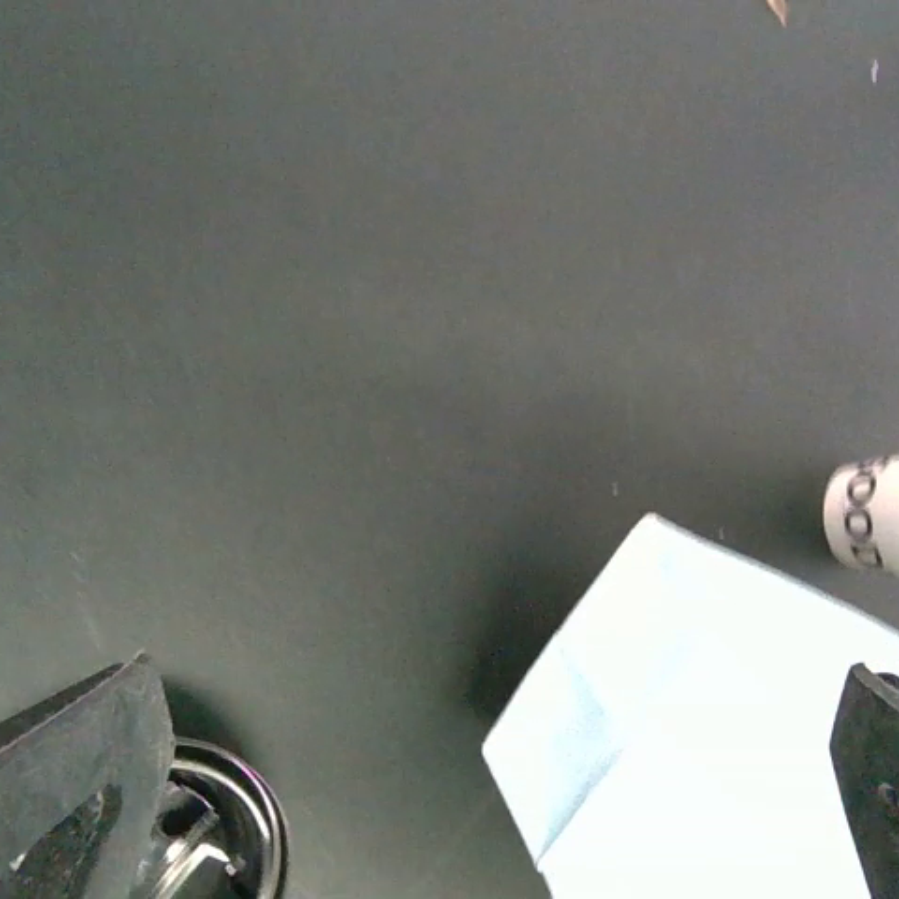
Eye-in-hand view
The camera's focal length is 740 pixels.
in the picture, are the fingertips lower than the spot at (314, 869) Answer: no
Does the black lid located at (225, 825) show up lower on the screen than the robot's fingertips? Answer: yes
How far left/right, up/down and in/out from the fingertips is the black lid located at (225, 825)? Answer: 9.0 centimeters to the left; 13.8 centimeters down; 8.7 centimeters forward
